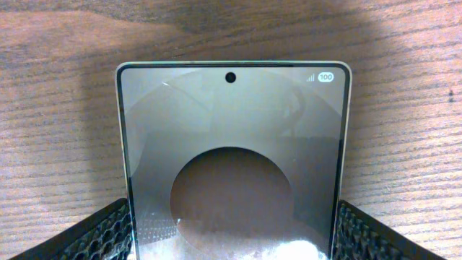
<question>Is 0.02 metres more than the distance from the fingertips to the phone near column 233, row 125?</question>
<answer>no</answer>
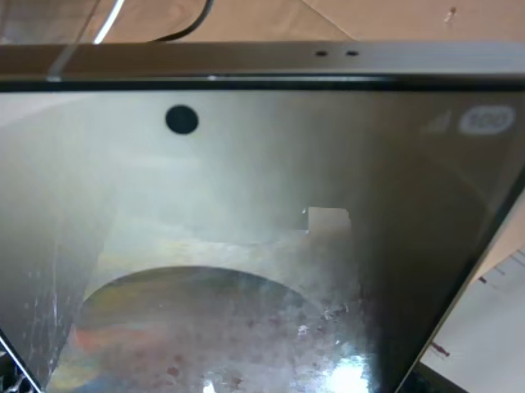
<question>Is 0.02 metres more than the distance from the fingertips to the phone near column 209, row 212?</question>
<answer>no</answer>
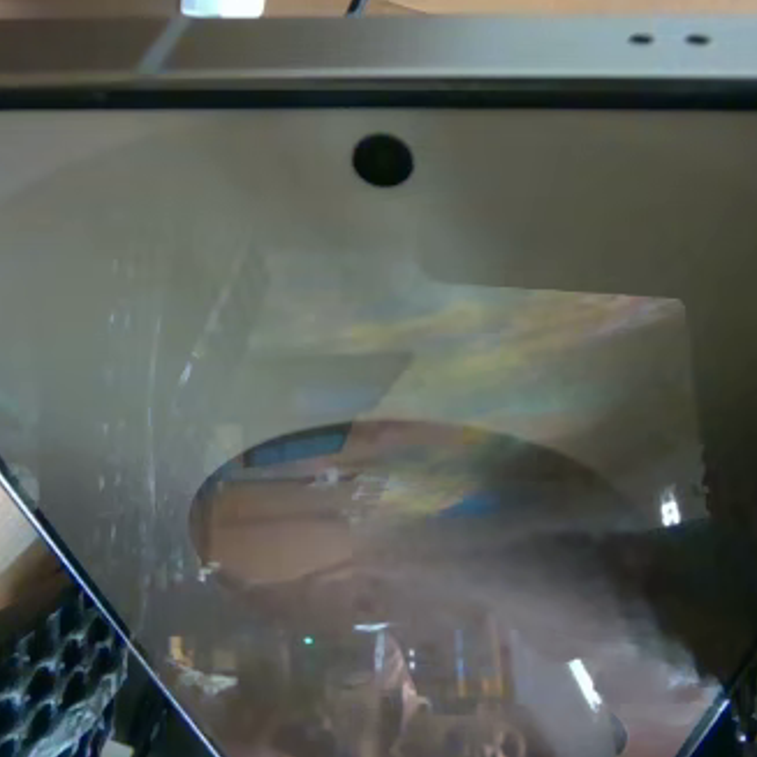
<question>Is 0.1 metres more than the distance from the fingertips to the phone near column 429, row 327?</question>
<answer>yes</answer>
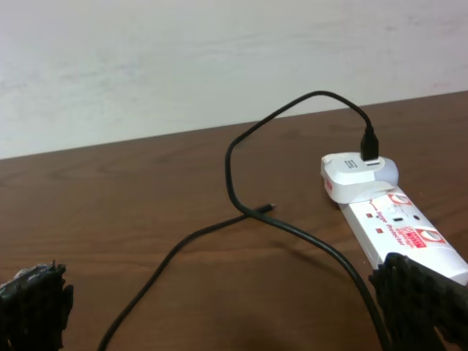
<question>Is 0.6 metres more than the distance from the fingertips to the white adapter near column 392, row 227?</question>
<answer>yes</answer>
